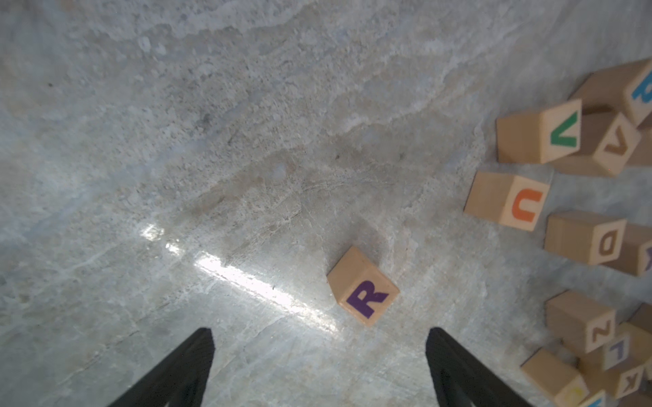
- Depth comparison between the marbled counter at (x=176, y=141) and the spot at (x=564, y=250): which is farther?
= spot at (x=564, y=250)
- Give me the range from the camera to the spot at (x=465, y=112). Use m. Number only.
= 0.153
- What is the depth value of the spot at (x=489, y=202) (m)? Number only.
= 0.151
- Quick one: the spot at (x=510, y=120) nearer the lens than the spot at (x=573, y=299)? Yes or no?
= yes
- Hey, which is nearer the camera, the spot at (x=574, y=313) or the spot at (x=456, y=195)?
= spot at (x=456, y=195)
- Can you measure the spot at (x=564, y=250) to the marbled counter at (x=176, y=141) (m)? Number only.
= 0.284
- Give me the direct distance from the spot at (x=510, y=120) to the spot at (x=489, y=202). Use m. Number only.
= 0.052
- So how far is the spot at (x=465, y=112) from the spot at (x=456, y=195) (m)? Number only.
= 0.054
